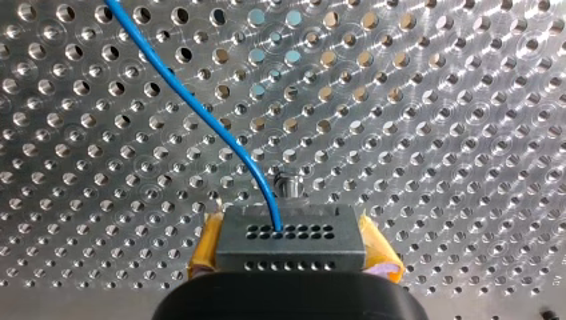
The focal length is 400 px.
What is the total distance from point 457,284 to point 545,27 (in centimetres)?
18.5

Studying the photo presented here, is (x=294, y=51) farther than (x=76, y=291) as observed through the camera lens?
No

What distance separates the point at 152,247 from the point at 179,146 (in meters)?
0.084

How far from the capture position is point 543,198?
0.880 feet

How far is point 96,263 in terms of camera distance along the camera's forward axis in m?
0.292

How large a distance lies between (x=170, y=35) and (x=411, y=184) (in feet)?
0.569

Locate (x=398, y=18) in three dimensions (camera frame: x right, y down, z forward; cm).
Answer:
(6.0, -8.1, 21.4)

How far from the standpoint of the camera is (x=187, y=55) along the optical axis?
0.228 meters

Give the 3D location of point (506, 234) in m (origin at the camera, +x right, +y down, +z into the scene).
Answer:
(0.154, 0.044, 0.281)

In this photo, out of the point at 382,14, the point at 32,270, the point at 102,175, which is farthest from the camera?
the point at 32,270

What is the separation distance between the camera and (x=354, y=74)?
22.7cm

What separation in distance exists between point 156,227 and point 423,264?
0.631 ft

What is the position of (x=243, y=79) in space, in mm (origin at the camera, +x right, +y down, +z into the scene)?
(-23, -52, 229)

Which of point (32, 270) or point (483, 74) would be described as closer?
point (483, 74)

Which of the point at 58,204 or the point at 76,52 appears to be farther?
the point at 58,204

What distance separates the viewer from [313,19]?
214 mm

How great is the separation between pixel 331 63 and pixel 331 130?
0.131 feet

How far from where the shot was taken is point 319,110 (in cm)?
23.8

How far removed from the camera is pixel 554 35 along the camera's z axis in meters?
0.218

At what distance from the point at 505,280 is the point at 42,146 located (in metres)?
0.333

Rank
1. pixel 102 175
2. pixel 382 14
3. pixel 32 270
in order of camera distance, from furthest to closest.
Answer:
pixel 32 270
pixel 102 175
pixel 382 14

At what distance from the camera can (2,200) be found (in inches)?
10.48

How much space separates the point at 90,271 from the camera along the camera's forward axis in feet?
0.969
